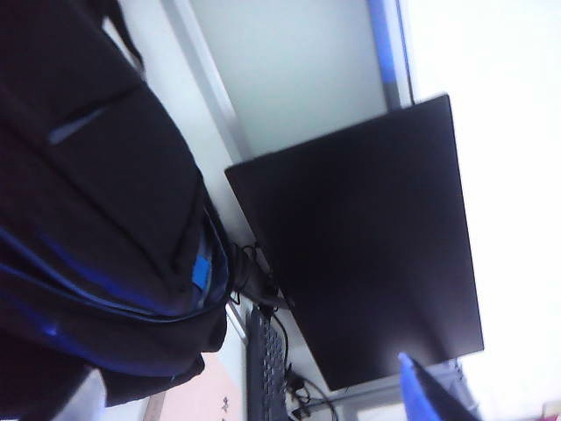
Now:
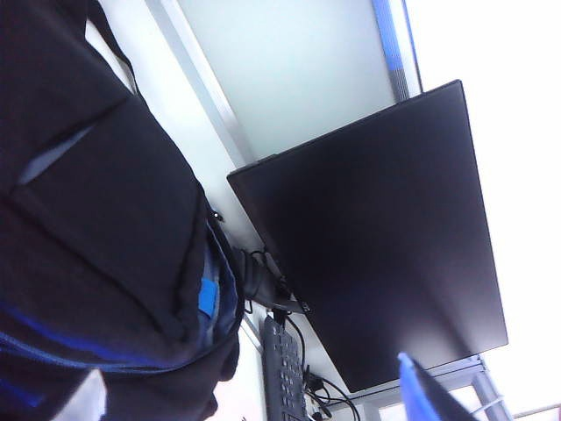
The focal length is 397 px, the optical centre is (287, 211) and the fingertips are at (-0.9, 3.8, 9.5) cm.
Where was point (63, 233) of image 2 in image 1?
[85, 185]
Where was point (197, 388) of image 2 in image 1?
[188, 343]
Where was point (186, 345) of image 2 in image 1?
[183, 294]
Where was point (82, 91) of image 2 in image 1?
[100, 74]
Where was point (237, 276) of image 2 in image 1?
[230, 256]
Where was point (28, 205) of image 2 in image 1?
[57, 160]
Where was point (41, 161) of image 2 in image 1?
[64, 130]
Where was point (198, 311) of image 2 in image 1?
[192, 282]
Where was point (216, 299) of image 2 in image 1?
[208, 275]
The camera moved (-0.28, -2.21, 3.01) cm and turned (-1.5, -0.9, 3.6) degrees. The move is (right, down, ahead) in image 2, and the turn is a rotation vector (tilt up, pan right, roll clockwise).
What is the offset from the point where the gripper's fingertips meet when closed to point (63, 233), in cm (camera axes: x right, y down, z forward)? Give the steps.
Match in image 1: (85, 185)
Lens distortion: small
With the camera's turn undone = (85, 185) rotated by (1.5, 0.9, -3.6) degrees = (91, 187)
Disparity in y = 187 - 233 = -46 px
Pixels from centre = 187 - 211 = -24 px
Depth = (focal length * move down - pixels from centre * move ahead) / disparity = (397 * (-2.21) - (-24) * 3.01) / (-46) = (-877.37 - (-72.24)) / (-46) = -805.13 / (-46) = 17.5 cm
Right of the camera = (x - centre x) * depth / focal length = (63 - 287) * 17.5 / 397 = -9.9 cm
Down from the camera = (y - centre y) * depth / focal length = (233 - 211) * 17.5 / 397 = 1.0 cm
Offset = (right, down, depth) - fingertips = (-9.9, 1.0, 17.5) - (-0.9, 3.8, 9.5) = (-9.0, -2.8, 8.0) cm
Between the fingers? no
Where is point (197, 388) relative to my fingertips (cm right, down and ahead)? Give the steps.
Match in image 1: (188, 343)
Lens distortion: small
With the camera's turn undone = (188, 343) rotated by (1.5, 0.9, -3.6) degrees = (203, 337)
Disparity in y = 337 - 388 = -51 px
Pixels from centre = 337 - 211 = 126 px
Depth = (focal length * move down - pixels from centre * move ahead) / disparity = (397 * (-2.21) - 126 * 3.01) / (-51) = (-877.37 - 379.26) / (-51) = -1256.63 / (-51) = 24.6 cm
Right of the camera = (x - centre x) * depth / focal length = (197 - 287) * 24.6 / 397 = -5.6 cm
Down from the camera = (y - centre y) * depth / focal length = (388 - 211) * 24.6 / 397 = 11.0 cm
Offset = (right, down, depth) - fingertips = (-5.6, 11.0, 24.6) - (-0.9, 3.8, 9.5) = (-4.7, 7.2, 15.1) cm
Between the fingers? no
